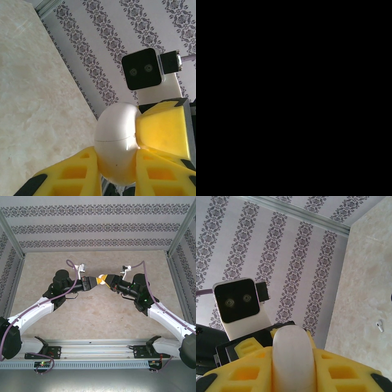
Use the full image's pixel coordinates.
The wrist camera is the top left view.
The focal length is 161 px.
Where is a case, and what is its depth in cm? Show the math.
Pixel: (115, 143)
Edge pixels: (114, 183), (118, 102)
Apparent span = √((118 - 114)² + (183 - 102)²) = 81 px
Real span ≈ 4.6 cm
Distance = focal length × real span / apparent span = 161 × 4.6 / 81 = 9.1 cm
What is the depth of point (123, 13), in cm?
63.6
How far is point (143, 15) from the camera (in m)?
0.618
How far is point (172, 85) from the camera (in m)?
0.172
